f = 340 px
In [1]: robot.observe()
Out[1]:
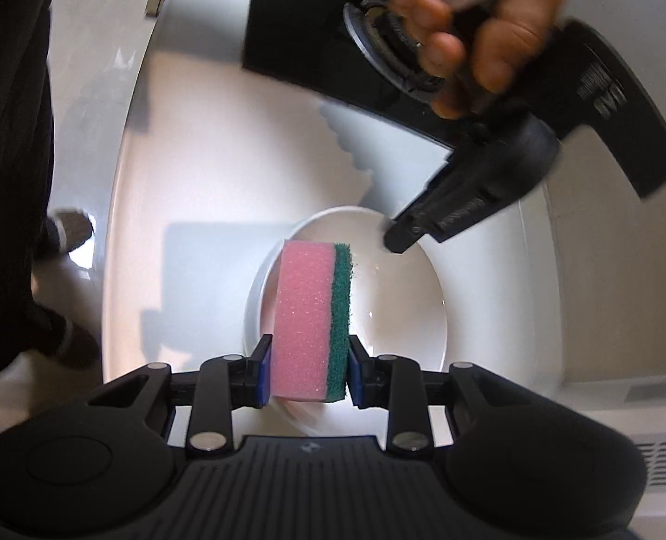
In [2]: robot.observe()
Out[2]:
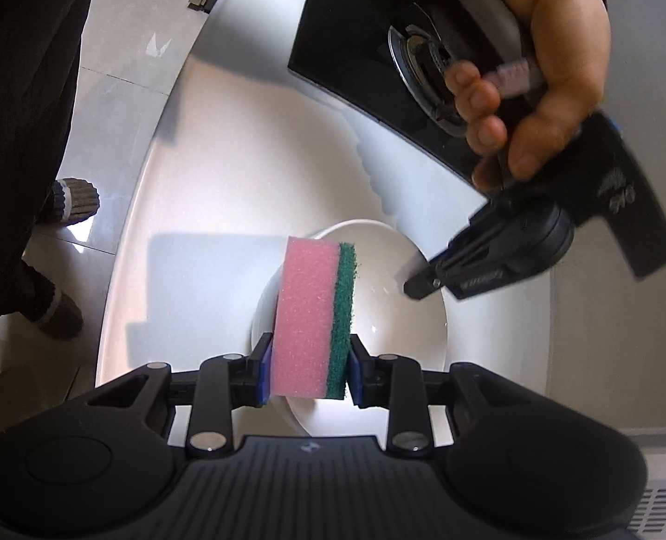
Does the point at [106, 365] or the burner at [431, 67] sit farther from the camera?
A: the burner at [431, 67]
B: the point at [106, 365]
A
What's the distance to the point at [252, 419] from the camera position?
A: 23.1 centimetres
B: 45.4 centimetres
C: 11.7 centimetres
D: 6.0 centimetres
A
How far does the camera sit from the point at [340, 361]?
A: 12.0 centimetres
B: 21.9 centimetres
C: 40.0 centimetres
A
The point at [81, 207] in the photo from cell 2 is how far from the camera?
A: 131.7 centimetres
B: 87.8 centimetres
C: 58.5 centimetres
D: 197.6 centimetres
B
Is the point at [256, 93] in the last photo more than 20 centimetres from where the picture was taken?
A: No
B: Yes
B
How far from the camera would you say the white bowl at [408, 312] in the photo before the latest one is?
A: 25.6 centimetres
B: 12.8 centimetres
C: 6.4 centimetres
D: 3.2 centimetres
A
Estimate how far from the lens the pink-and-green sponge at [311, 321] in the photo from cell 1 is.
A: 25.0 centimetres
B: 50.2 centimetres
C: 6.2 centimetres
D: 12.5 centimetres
D
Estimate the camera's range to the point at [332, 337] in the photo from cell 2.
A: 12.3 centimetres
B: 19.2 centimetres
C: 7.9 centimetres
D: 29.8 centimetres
A
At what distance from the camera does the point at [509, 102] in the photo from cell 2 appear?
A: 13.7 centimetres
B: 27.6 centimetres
A
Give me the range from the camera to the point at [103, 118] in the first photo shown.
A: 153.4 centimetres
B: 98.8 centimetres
B
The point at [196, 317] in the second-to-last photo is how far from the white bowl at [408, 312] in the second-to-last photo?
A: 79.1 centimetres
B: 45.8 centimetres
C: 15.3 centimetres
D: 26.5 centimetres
C
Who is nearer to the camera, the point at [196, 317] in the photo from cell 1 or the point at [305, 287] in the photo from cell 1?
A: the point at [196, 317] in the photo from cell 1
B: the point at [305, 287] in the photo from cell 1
B
